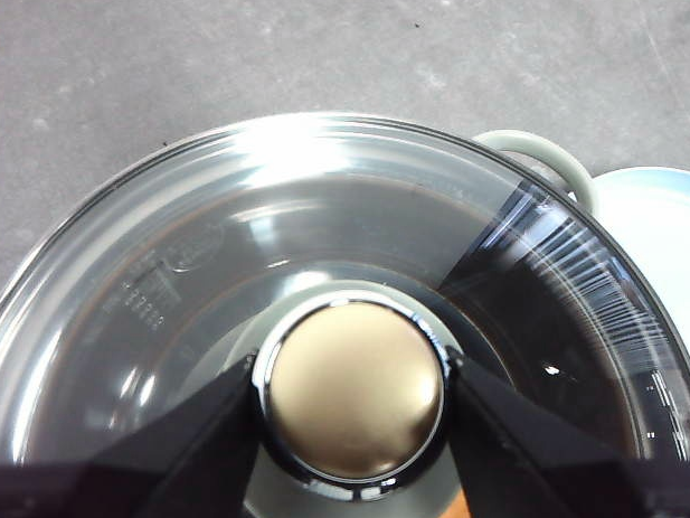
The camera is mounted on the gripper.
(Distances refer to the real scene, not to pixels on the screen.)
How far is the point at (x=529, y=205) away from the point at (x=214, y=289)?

Around 132 mm.

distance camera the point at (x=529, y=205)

Close to 201 mm.

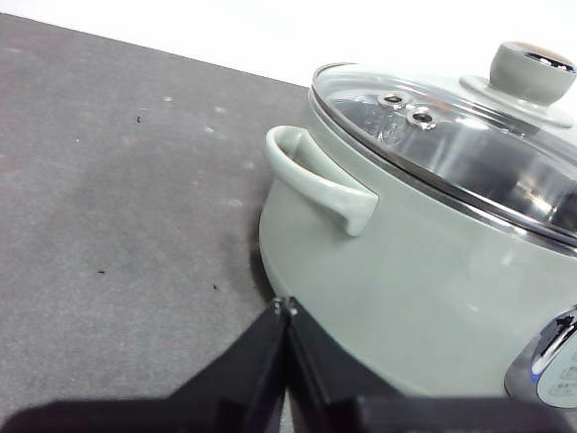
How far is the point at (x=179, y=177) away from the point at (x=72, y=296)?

Around 169 mm.

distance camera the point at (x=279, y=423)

Close to 112 mm.

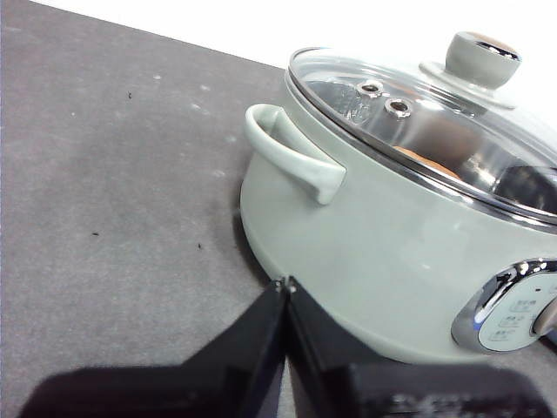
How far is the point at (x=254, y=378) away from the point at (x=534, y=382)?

Around 312 mm.

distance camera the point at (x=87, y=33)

Close to 589 mm.

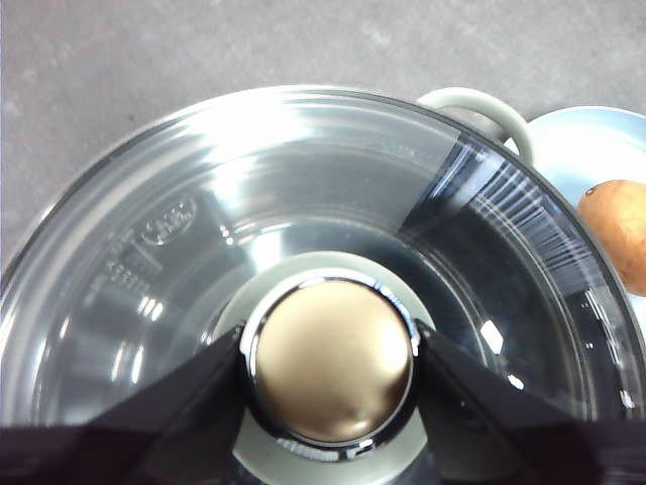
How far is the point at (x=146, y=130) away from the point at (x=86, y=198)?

Around 36 mm.

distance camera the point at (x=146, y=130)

Close to 190 mm.

